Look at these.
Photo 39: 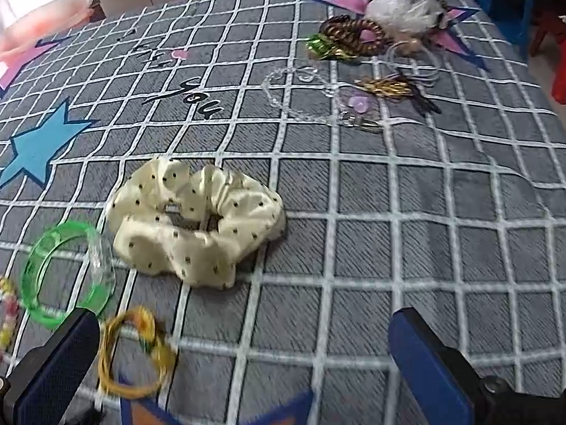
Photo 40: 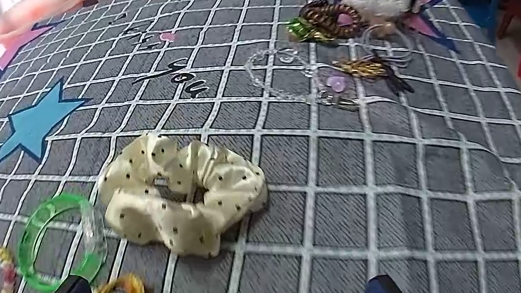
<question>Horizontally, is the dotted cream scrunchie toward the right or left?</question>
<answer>left</answer>
